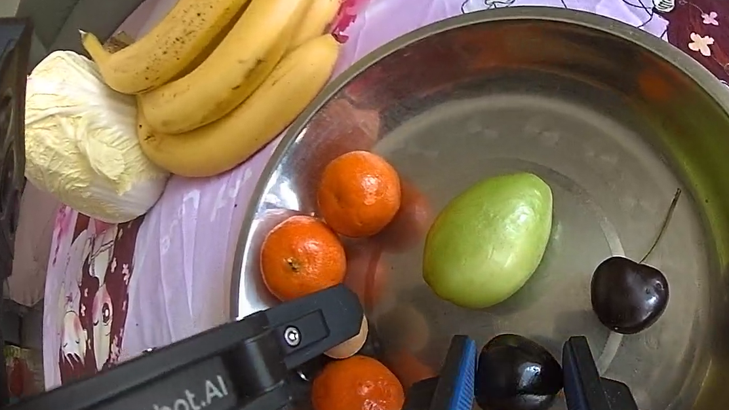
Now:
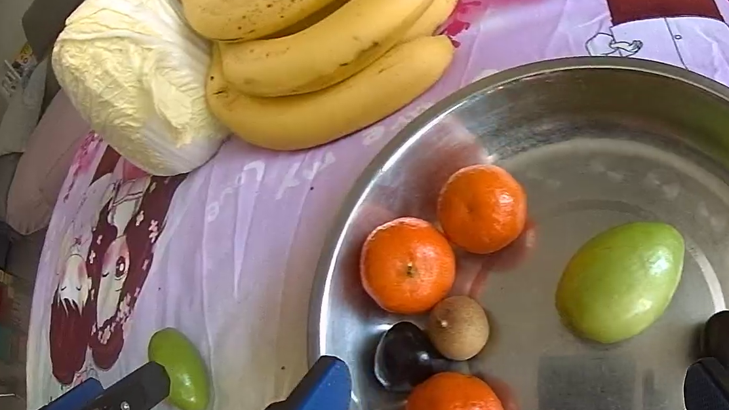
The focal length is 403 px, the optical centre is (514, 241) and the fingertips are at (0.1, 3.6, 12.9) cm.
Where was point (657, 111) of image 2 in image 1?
[530, 56]
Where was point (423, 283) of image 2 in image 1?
[309, 276]
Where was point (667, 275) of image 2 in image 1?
[524, 228]
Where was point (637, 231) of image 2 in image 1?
[486, 187]
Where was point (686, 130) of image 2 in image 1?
[565, 70]
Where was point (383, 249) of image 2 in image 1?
[272, 250]
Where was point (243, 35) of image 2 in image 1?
[152, 83]
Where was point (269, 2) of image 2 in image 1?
[164, 50]
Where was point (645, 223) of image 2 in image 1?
[501, 177]
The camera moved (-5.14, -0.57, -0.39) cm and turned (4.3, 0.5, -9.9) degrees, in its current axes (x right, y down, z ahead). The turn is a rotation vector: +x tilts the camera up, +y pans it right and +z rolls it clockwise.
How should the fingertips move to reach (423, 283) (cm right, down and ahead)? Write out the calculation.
Match in image 1: (309, 276)
Lens distortion: too large to triangulate
Depth ≈ 15.1 cm
Right of the camera = (x − centre x) × depth ÷ focal length = (423 − 514) × 15.1 ÷ 403 = -3.4 cm
Down from the camera = (y − centre y) × depth ÷ focal length = (283 − 241) × 15.1 ÷ 403 = 1.6 cm
Offset = (right, down, depth) − fingertips = (-3.4, 1.6, 15.1) − (0.1, 3.6, 12.9) = (-3.5, -2.0, 2.2) cm
If I closed now, would that point be between the fingertips? no
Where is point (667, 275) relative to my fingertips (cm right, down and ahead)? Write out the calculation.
Match in image 1: (524, 228)
Lens distortion: small
Without the rotation = (524, 228) rotated by (-4.3, -0.5, 9.9) degrees = (520, 260)
Shift in x = 520 − 667 = -147 px
Pixels from centre = 520 − 514 = 6 px
Depth = (focal length × move right − pixels from centre × move ahead) ÷ shift = (403 × (-5.14) − 6 × (-0.39)) ÷ (-147) = (-2071.42 − (-2.34)) ÷ (-147) = -2069.08 ÷ (-147) = 14.1 cm
Right of the camera ≈ 5.7 cm
Down from the camera ≈ 1.3 cm
Offset = (right, down, depth) − fingertips = (5.7, 1.3, 14.1) − (0.1, 3.6, 12.9) = (5.6, -2.3, 1.2) cm
If I closed now, would that point be between the fingertips? no
